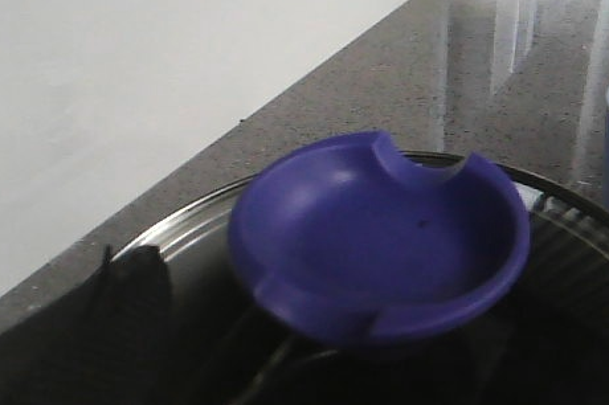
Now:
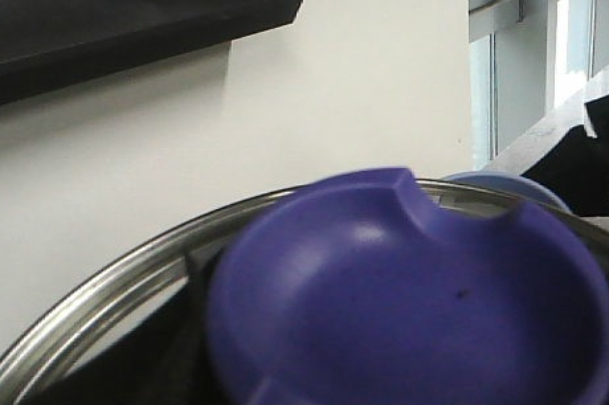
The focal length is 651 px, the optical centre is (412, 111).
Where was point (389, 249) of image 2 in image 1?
moved
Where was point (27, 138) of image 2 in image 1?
out of view
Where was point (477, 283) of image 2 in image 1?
moved
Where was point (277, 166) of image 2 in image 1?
out of view
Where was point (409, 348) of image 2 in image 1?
moved
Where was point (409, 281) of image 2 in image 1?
moved
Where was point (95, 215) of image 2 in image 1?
out of view
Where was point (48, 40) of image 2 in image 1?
out of view
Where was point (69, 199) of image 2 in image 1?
out of view
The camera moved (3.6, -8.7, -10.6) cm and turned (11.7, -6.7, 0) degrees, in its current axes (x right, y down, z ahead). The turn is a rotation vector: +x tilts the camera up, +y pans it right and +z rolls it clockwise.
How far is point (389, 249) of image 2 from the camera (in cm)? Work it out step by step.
Match in image 1: it moved, so can't triangulate
Estimated depth ≈ 9.8 cm
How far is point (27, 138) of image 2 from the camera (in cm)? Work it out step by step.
Match in image 1: out of view, so can't triangulate
Estimated depth ≈ 38.6 cm
